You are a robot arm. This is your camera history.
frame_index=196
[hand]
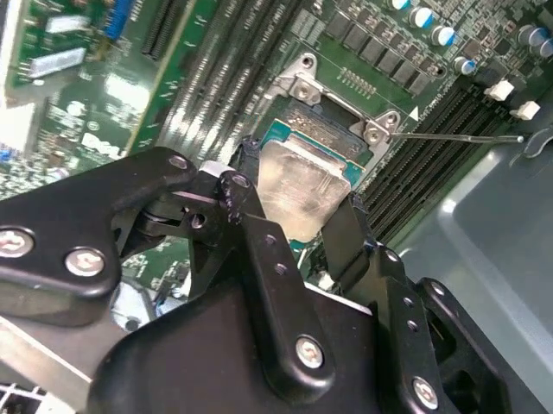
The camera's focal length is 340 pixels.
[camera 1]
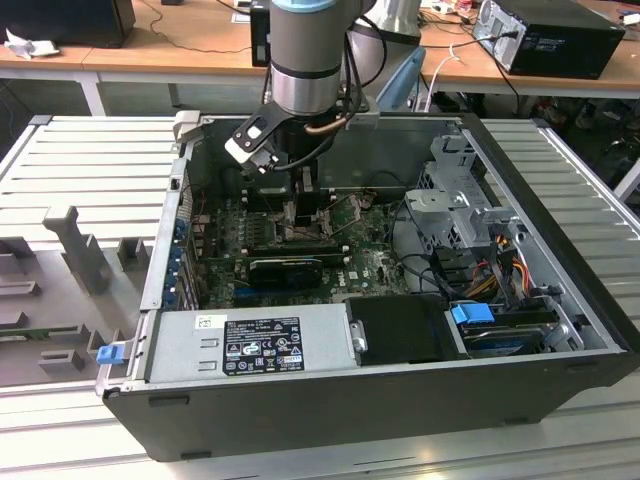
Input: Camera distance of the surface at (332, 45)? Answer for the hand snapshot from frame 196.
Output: Roughly 16.7 cm
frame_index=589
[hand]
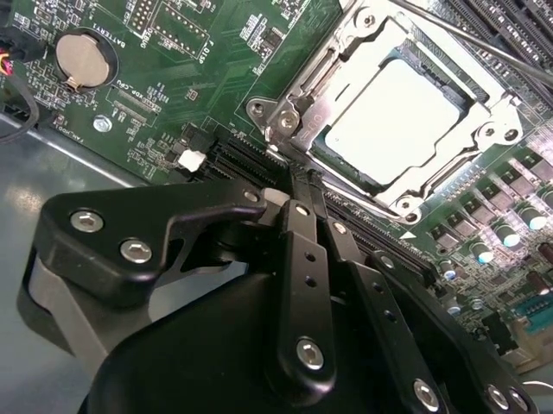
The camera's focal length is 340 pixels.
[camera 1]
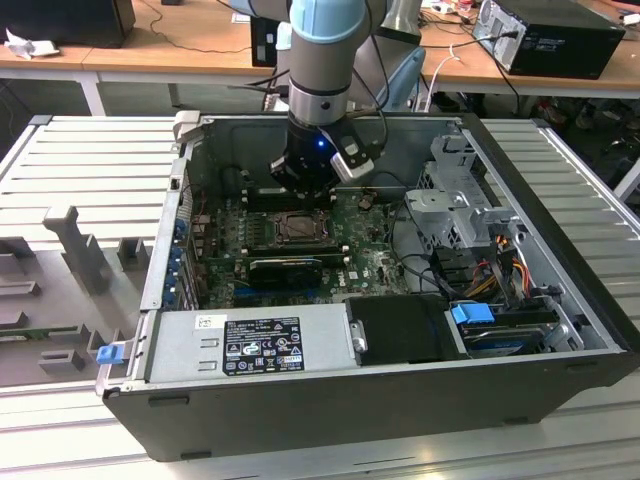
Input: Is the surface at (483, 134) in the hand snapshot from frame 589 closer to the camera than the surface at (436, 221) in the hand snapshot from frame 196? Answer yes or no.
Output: Yes
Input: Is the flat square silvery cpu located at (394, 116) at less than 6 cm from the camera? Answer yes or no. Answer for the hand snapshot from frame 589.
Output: No
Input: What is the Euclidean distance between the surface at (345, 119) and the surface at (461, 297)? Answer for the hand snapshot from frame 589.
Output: Roughly 14.2 cm
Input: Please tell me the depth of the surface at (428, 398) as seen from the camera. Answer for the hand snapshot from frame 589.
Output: Roughly 6.4 cm
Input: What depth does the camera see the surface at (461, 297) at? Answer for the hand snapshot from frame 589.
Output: Roughly 20.6 cm
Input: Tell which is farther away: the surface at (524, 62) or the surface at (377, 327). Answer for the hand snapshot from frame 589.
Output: The surface at (524, 62)
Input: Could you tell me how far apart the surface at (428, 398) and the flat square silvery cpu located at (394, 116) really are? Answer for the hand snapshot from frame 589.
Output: Roughly 10.4 cm
